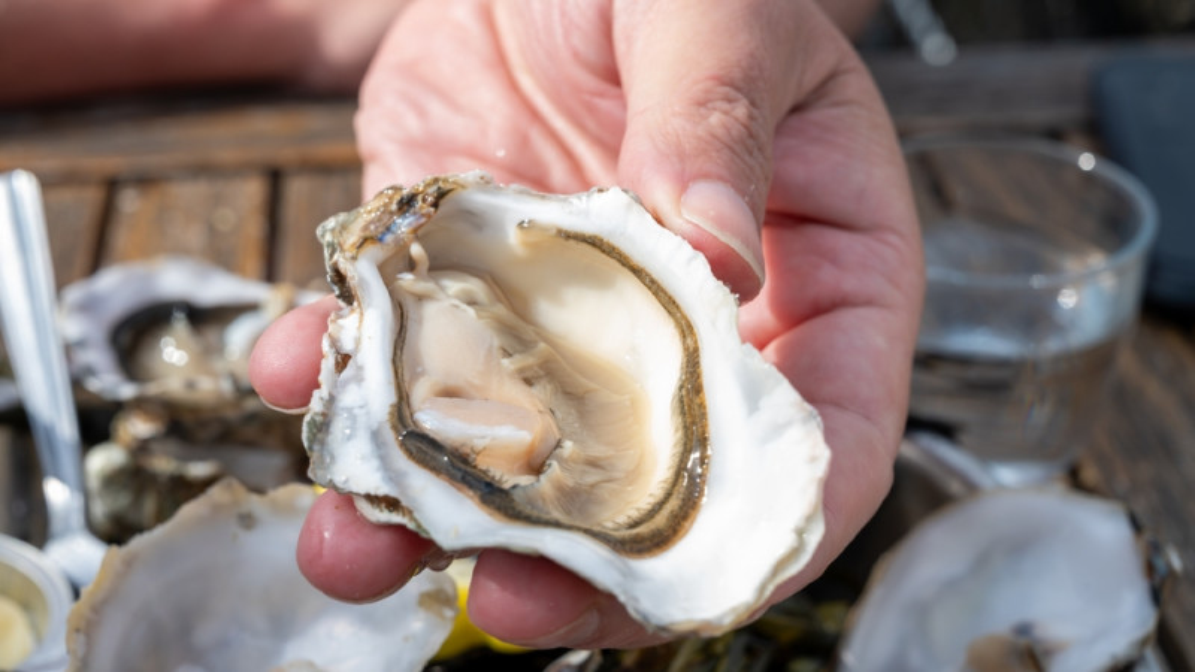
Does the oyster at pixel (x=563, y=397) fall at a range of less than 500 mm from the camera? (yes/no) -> Yes
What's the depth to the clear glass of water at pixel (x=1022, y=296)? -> 430 mm
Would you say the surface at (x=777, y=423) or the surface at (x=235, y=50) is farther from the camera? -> The surface at (x=235, y=50)
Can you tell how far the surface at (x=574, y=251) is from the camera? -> 313 mm
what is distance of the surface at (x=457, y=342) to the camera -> 308 mm
